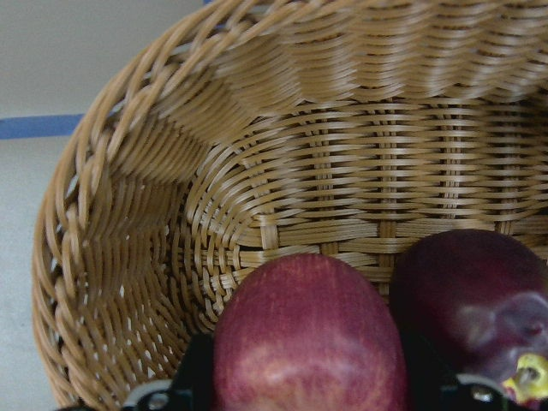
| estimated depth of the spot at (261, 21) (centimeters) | 13.2 |
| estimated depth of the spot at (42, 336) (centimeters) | 14.4 |
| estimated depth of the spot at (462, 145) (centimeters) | 20.5 |
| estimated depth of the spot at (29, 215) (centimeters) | 19.7 |
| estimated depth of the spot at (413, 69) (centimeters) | 17.9 |
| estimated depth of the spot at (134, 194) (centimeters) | 16.3 |
